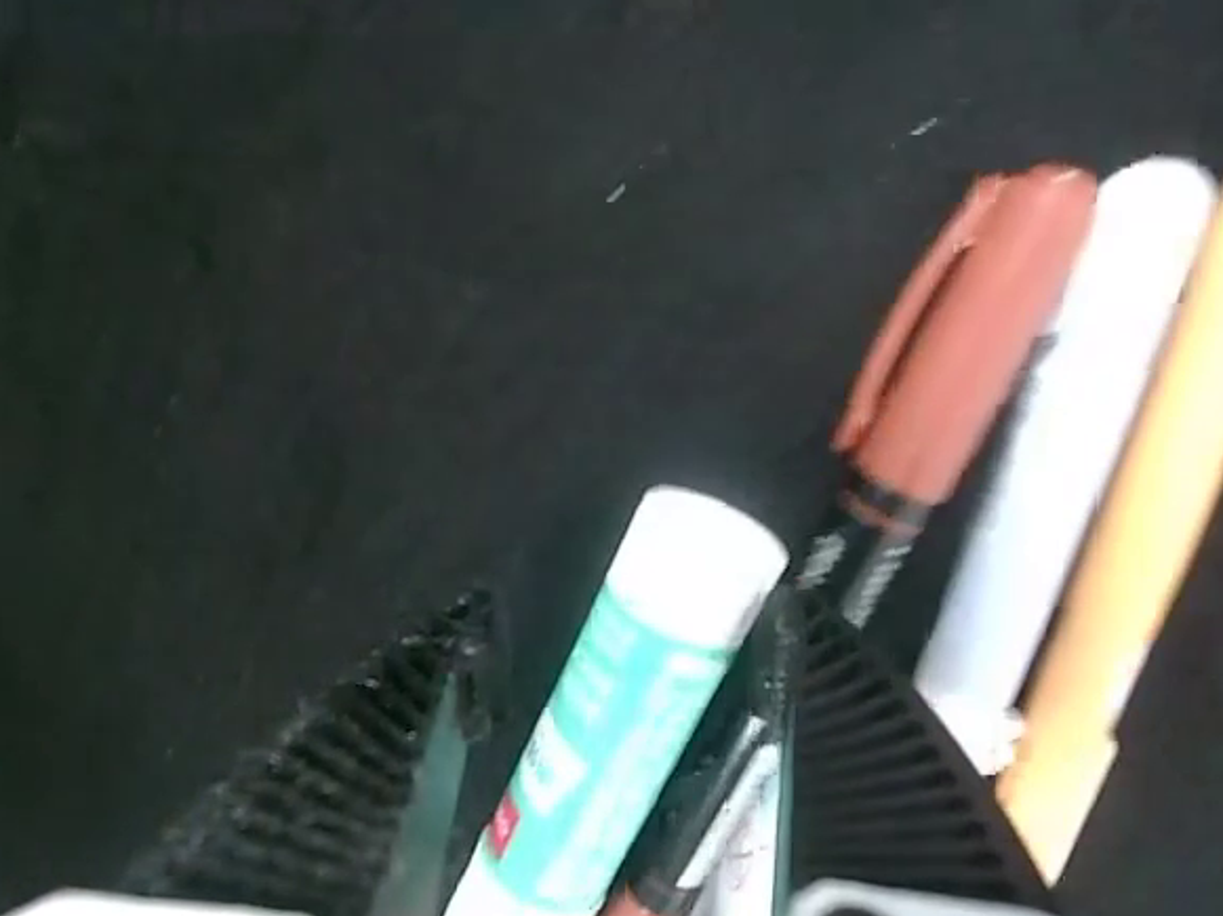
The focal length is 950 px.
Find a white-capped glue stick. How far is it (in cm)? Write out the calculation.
Position in the image: (697, 567)
Edge pixels: (537, 723), (659, 790)
Size in pixels = √((659 - 537)² + (790 - 723)²) = 139 px
True size ≈ 1.8 cm
Depth = focal length × true size / size in pixels = 950 × 1.8 / 139 = 12.3 cm
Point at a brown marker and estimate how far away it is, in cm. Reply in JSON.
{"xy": [925, 399], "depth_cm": 11.6}
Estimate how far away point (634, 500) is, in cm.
13.0
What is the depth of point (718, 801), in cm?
13.8
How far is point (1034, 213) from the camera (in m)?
0.109
